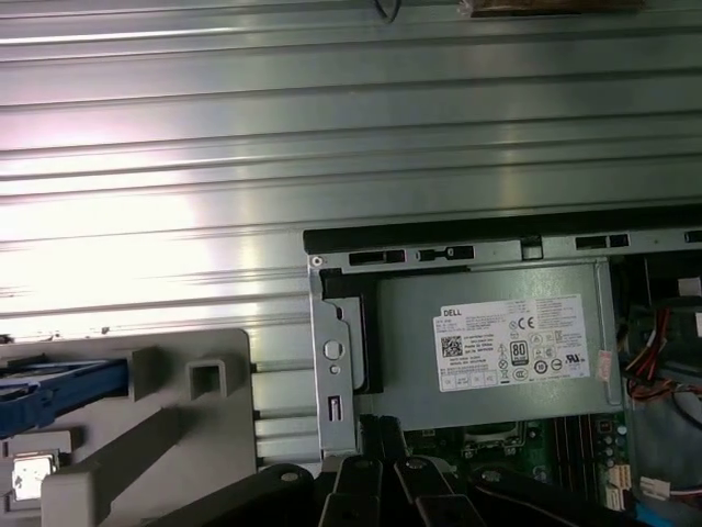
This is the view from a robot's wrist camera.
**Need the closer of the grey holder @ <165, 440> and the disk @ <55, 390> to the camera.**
the disk

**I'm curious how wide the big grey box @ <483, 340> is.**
~7.6 centimeters

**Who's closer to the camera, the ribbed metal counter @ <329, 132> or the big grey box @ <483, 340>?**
the big grey box

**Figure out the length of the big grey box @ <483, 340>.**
~11.9 centimeters

